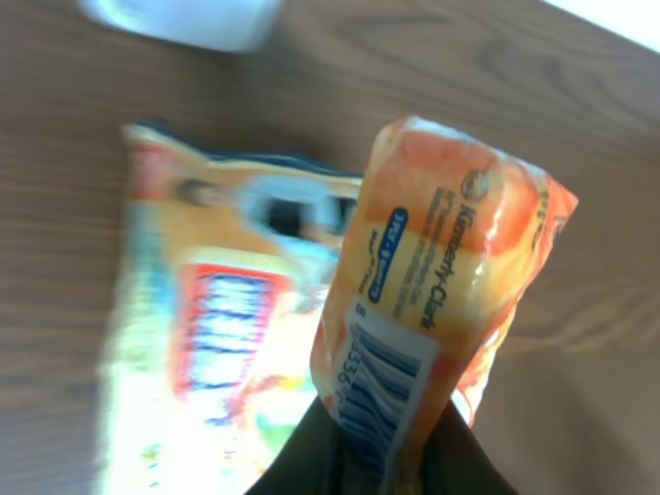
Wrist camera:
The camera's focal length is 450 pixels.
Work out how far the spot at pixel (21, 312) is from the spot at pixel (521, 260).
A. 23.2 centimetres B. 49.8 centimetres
A. 23.2 centimetres
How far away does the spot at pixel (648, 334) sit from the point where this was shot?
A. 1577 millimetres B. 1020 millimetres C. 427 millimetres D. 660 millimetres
C. 427 millimetres
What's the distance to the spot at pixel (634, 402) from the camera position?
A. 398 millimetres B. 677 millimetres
A. 398 millimetres
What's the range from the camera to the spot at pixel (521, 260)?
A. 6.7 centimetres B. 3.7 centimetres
A. 6.7 centimetres
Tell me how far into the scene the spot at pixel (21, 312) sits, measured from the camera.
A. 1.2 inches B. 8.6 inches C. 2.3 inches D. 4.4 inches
B. 8.6 inches
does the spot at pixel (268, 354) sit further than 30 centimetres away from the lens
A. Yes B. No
B. No
